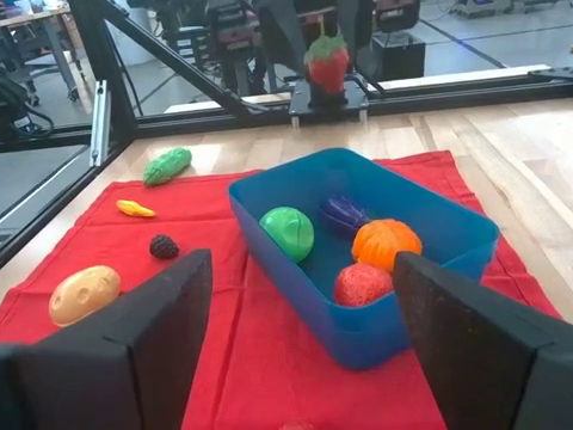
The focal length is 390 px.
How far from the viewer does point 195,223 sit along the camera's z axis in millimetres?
421

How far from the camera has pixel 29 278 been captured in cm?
36.7

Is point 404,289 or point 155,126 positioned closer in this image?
point 404,289

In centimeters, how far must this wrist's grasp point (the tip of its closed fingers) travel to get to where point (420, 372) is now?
17.2

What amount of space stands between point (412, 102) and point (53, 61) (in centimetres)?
462.8

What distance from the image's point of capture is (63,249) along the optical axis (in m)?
0.409

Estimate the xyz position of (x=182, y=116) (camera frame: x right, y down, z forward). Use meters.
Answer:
(-0.194, -0.182, 0.702)

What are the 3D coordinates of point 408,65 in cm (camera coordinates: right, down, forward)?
(73.3, -90.2, 234.8)

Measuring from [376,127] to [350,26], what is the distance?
295mm

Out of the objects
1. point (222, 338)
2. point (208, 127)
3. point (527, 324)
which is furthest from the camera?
point (208, 127)

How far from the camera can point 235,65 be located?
0.399 meters

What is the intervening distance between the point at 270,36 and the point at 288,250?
188mm

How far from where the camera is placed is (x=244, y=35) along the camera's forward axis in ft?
1.183

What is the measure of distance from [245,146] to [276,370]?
0.403 meters

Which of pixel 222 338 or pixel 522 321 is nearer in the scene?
pixel 522 321

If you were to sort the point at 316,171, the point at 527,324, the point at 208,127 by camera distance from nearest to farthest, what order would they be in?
1. the point at 527,324
2. the point at 316,171
3. the point at 208,127

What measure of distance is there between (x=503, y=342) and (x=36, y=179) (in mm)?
3329

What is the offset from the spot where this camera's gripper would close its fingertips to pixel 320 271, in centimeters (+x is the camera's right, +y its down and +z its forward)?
(2.4, 3.0, 22.0)

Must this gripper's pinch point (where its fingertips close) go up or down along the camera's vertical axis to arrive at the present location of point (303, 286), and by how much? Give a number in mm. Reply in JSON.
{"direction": "down", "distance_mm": 26}

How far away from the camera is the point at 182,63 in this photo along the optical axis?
62.5 centimetres

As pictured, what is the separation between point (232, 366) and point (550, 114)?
1.841 ft

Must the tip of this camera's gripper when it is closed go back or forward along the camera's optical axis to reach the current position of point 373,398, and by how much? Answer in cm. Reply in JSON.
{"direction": "forward", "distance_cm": 12.2}

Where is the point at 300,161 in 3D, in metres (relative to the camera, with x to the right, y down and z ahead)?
(0.013, -0.051, 0.371)

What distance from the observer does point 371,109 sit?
2.072 ft

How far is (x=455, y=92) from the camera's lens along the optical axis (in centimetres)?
63.3

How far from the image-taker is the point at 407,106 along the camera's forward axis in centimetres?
62.9

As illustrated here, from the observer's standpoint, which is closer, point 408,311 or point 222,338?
point 408,311
